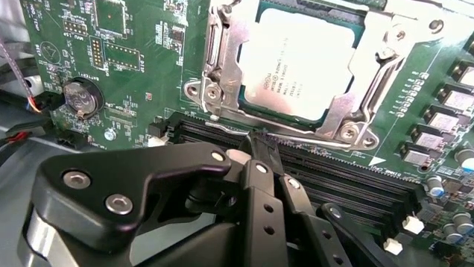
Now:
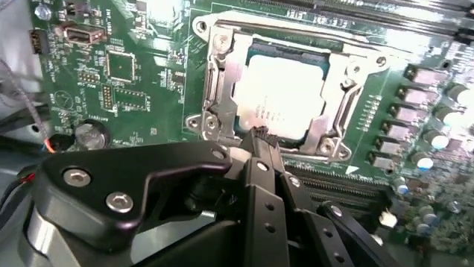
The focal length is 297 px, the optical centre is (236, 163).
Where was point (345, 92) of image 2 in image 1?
[381, 66]
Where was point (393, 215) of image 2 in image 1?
[420, 220]
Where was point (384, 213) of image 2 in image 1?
[409, 217]
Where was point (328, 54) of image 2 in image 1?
[364, 13]
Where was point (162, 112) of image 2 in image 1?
[157, 74]
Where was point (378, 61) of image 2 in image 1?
[431, 26]
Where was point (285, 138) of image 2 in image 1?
[299, 117]
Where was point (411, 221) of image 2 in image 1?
[441, 228]
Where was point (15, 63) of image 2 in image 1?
[1, 7]
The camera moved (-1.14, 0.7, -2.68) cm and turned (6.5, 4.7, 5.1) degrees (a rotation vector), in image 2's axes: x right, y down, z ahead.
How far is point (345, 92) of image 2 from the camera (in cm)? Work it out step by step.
Same point in image 1: (381, 66)
Lens distortion: small
With the camera's turn undone = (381, 66) rotated by (-6.5, -4.7, -5.1) degrees = (341, 94)
Disparity in x = 341 − 345 = -4 px, too small to triangulate
Depth ≈ 15.6 cm
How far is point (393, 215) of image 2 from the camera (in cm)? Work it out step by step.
Same point in image 1: (420, 220)
Lens distortion: small
With the camera's turn undone = (420, 220) rotated by (-6.5, -4.7, -5.1) degrees = (398, 237)
Disparity in y = 237 − 215 = 22 px
Pixels from centre = 237 − 163 = 74 px
Depth = (focal length × move down − pixels from centre × move ahead) ÷ disparity = (297 × 0.7 − 74 × (-2.68)) ÷ 22 = (207.9 − (-198.32)) ÷ 22 = 406.22 ÷ 22 = 18.5 cm
